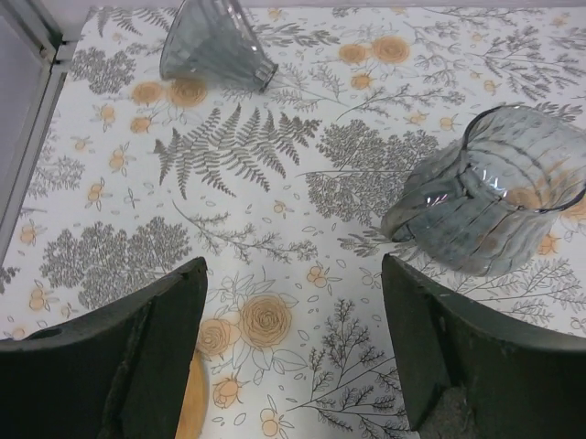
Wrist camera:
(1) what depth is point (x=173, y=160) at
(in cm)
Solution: 32.6 centimetres
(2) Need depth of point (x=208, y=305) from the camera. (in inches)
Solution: 10.8 inches
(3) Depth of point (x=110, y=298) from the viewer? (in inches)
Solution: 10.9 inches
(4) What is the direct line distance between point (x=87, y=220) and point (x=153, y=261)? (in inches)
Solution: 2.8 inches
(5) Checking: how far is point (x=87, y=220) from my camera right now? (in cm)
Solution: 30.3 centimetres
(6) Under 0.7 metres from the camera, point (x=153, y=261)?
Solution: Yes
